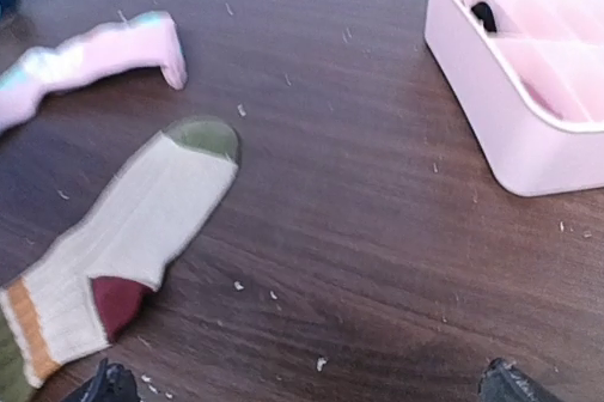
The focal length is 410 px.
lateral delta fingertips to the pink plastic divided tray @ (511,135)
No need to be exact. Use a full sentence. The lateral shift required before the jaws line up with the pink plastic divided tray is 139 millimetres right.
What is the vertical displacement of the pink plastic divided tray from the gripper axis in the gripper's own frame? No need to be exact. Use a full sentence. In the wrist camera image, the vertical offset of the pink plastic divided tray from the gripper's pointing line is 12 millimetres up.
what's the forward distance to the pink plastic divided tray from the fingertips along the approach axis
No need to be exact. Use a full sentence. In the gripper's forward direction, the gap from the tips to the pink plastic divided tray measures 173 millimetres.
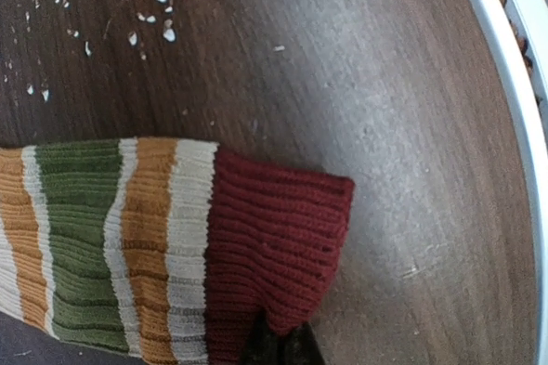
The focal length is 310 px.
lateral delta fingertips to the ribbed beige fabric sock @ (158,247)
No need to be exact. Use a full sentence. The lateral shift required before the jaws line up with the ribbed beige fabric sock @ (158,247) is 37 millimetres left.
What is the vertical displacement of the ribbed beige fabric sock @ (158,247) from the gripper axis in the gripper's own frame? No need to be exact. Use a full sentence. In the wrist camera image, the vertical offset of the ribbed beige fabric sock @ (158,247) from the gripper's pointing line is 27 millimetres up.
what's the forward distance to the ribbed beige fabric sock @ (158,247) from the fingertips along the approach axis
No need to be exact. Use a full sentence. In the gripper's forward direction, the gap from the tips to the ribbed beige fabric sock @ (158,247) measures 6 millimetres.
